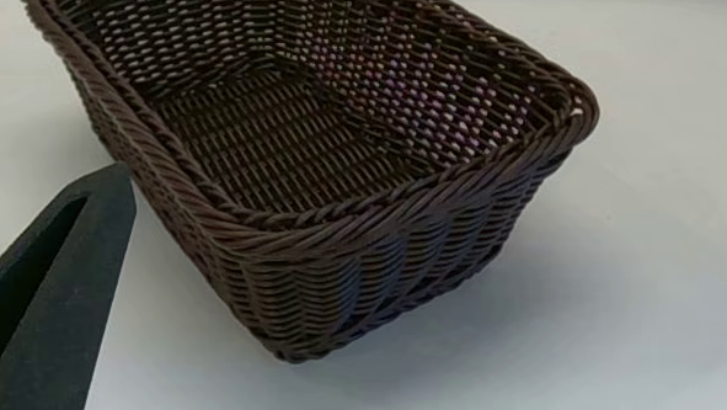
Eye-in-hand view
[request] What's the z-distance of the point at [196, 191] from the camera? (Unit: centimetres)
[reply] About 30.6 centimetres
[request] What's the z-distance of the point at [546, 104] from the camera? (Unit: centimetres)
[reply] About 37.9 centimetres
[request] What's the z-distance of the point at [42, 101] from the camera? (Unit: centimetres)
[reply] About 52.9 centimetres
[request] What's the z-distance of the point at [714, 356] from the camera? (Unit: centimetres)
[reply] About 35.3 centimetres
